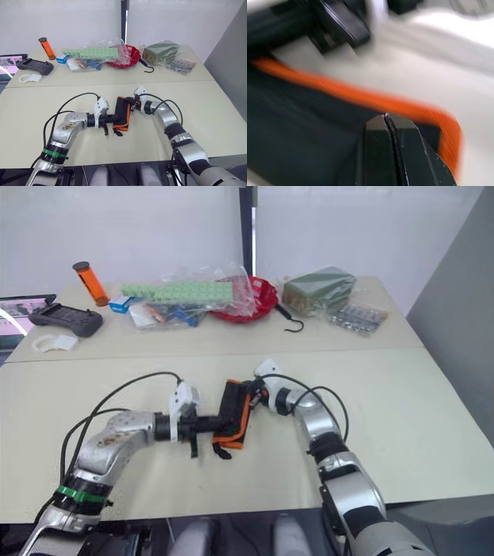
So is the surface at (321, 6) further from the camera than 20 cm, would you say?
no
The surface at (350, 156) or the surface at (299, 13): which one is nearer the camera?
the surface at (350, 156)
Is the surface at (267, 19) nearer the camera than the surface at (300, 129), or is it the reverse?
the surface at (300, 129)
